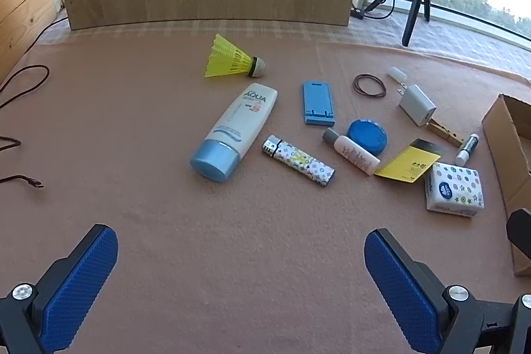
### Ranked by vertical place in the image, with rank 1 nearest the top edge, which of the yellow shuttlecock or the patterned lighter has the higher-numbered rank?
the patterned lighter

### Suppose a haze effect is added that grows stronger toward the top of the picture; which of the patterned lighter or the yellow shuttlecock looks hazier?
the yellow shuttlecock

